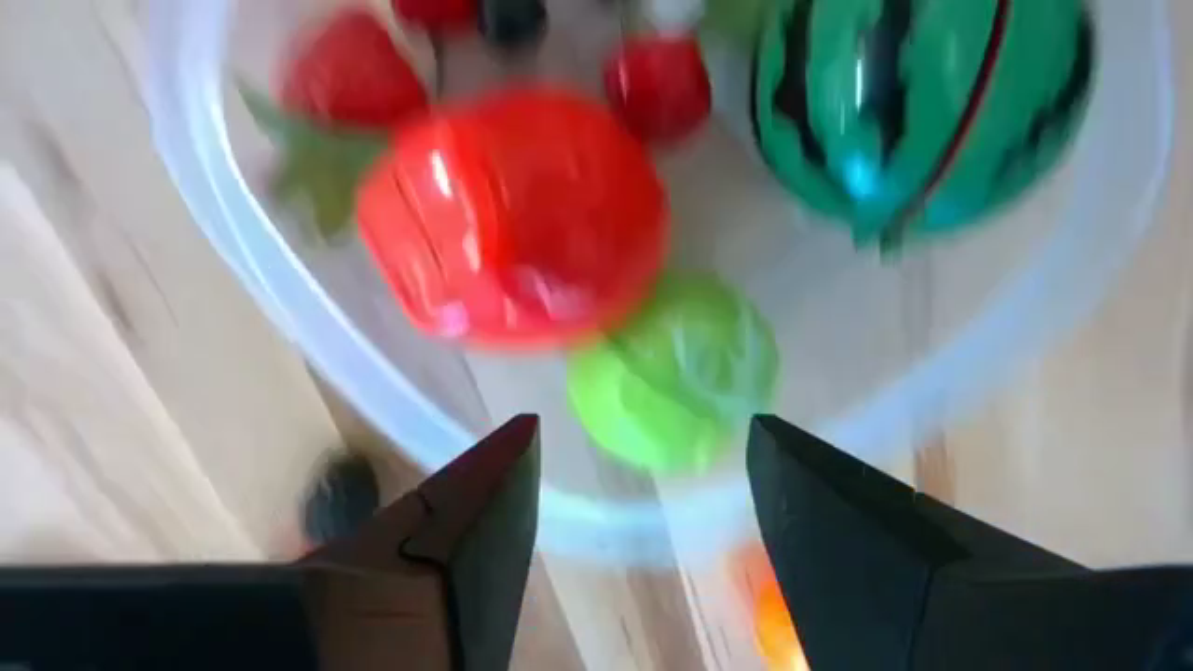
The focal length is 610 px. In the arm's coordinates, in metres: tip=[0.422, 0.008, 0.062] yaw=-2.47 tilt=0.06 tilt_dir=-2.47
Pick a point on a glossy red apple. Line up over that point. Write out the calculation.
Glossy red apple: at (513, 220)
Spot straight below the gripper: (637, 379)
Gap right in the picture: about -0.025 m
Gap up in the picture: about 0.039 m
Picture right, in the arm's axes = (cos(yaw), sin(yaw)) = (cos(-2.47), sin(-2.47)) = (-0.783, -0.622)
Picture up, in the arm's axes = (-sin(yaw), cos(yaw)) = (0.622, -0.783)
Move = gap right * picture right + gap up * picture up = -0.025 * (-0.783, -0.622) + 0.039 * (0.622, -0.783) = (0.044, -0.015) m
Target = tip + move = (0.422, 0.008) + (0.044, -0.015) = (0.466, -0.007) m
Distance to move = sqrt(0.044^2 + (-0.015)^2) = 0.046 m
Lined up to begin with (within 0.02 m)? 0.046 >= 0.02, so no
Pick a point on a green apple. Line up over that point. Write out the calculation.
Green apple: at (675, 369)
Spot straight below the gripper: (637, 379)
Gap right in the picture: about 0.009 m
Gap up in the picture: about 0.002 m
Picture right, in the arm's axes = (cos(yaw), sin(yaw)) = (cos(-2.47), sin(-2.47)) = (-0.783, -0.622)
Picture up, in the arm's axes = (-sin(yaw), cos(yaw)) = (0.622, -0.783)
Move = gap right * picture right + gap up * picture up = 0.009 * (-0.783, -0.622) + 0.002 * (0.622, -0.783) = (-0.006, -0.007) m
Target = tip + move = (0.422, 0.008) + (-0.006, -0.007) = (0.416, 0.001) m
Distance to move = sqrt((-0.006)^2 + (-0.007)^2) = 0.009 m
Lined up to begin with (within 0.02 m)? 0.009 < 0.02, so yes
